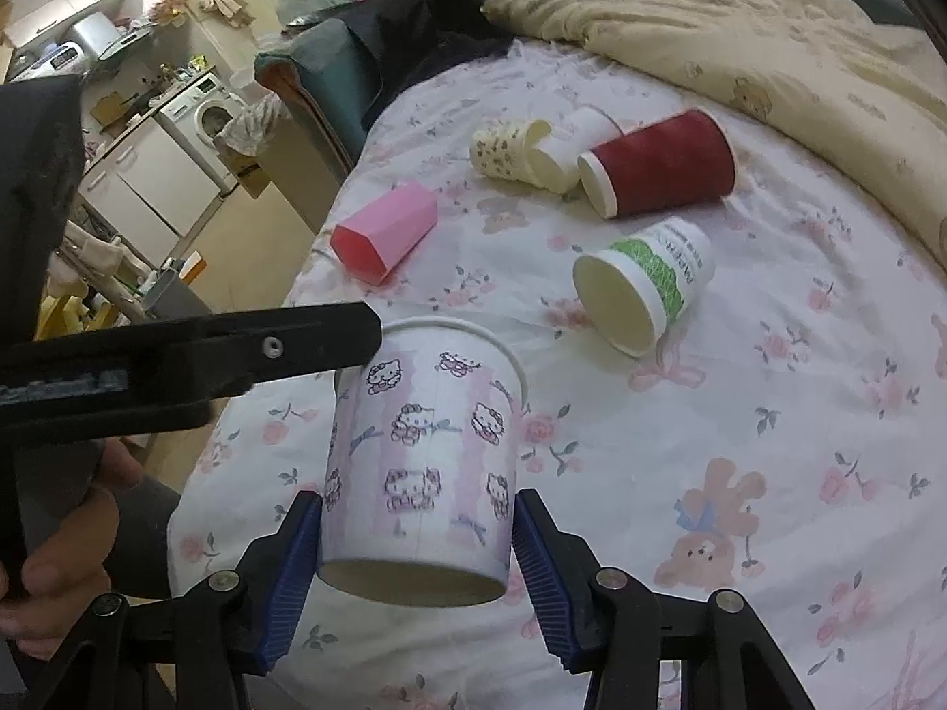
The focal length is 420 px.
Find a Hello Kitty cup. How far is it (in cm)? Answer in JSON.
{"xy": [420, 487], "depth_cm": 9.7}
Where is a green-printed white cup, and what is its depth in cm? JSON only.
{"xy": [632, 288], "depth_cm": 19.9}
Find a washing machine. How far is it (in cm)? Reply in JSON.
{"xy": [200, 109], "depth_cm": 199.6}
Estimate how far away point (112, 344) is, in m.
0.07
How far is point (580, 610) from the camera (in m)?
0.07
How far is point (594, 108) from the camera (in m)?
0.30
